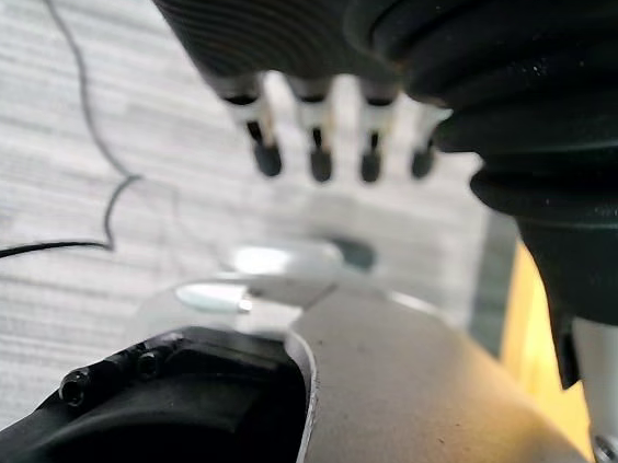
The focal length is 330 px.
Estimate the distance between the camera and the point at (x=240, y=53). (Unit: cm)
8.6 cm
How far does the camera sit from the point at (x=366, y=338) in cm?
9.2 cm
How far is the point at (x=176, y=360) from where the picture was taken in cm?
8.7 cm
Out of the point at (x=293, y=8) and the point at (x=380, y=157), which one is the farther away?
the point at (x=380, y=157)
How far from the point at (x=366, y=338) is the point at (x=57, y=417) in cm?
7.4 cm
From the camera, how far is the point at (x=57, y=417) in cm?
7.5 cm
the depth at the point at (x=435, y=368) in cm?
8.4 cm
